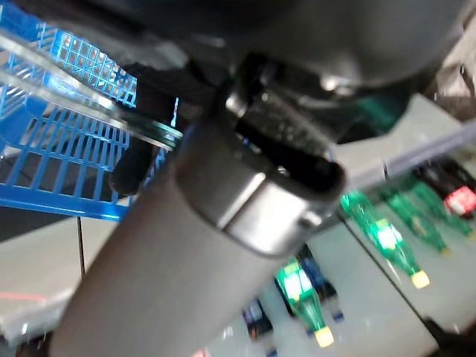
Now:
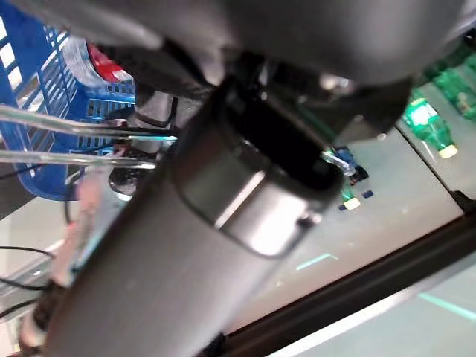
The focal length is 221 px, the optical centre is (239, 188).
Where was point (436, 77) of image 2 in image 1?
[389, 199]
